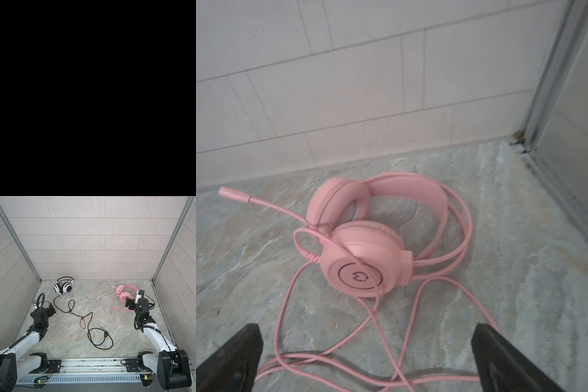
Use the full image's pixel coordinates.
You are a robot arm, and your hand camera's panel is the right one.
What's the remaining forward stroke to the pink headset located at [363, 268]?

0.120m.

Tell me if the tool tip is pointed at the pink headset located at [363, 268] with no more than 0.03m of miss.

No.

